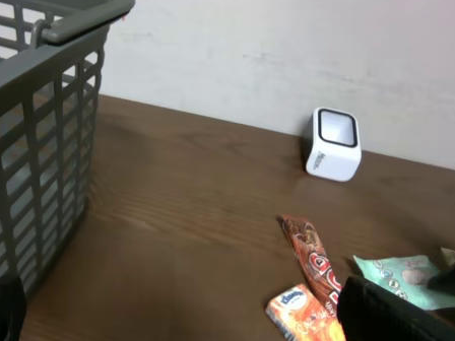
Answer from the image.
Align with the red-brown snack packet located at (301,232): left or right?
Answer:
Right, no doubt.
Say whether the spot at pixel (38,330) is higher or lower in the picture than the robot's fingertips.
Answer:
In the picture, the spot at pixel (38,330) appears lower than the robot's fingertips.
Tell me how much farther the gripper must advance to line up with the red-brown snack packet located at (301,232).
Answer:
Roughly 30.5 centimeters.
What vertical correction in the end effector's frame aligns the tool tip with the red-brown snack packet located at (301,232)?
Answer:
Move the gripper 19.7 centimeters down.
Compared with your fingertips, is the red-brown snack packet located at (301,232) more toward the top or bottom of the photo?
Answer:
The red-brown snack packet located at (301,232) is closer to the top edge than the fingertips.
